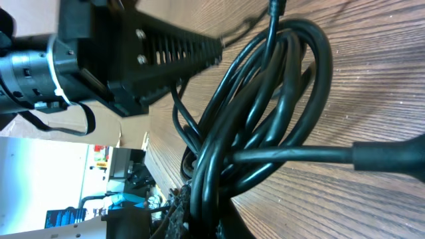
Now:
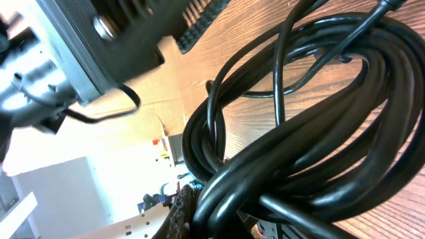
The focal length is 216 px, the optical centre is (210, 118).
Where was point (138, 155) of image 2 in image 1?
[72, 156]
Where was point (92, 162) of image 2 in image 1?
[15, 147]
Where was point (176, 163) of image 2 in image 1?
[111, 178]
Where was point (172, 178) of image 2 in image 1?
[99, 193]
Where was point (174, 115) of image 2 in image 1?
[137, 129]
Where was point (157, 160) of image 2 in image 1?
[91, 168]
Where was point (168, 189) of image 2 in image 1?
[90, 203]
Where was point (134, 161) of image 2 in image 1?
[65, 161]
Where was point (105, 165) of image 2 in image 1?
[28, 155]
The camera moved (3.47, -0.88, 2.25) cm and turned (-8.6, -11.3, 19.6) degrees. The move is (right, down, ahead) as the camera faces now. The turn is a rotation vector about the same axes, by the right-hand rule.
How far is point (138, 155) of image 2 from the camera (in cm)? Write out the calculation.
In image 1: (72, 156)
Lens distortion: small
With the camera's turn undone = (72, 156) rotated by (8.6, 11.3, -19.6) degrees = (141, 154)
Parallax in x = 141 - 138 = 3 px, too small to triangulate
Depth by eye ≈ 382.0 cm
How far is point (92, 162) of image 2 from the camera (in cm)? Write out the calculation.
In image 1: (15, 147)
Lens distortion: small
With the camera's turn undone = (15, 147) rotated by (8.6, 11.3, -19.6) degrees = (96, 161)
Parallax in x = 96 - 92 = 4 px, too small to triangulate
Depth by eye ≈ 363.0 cm
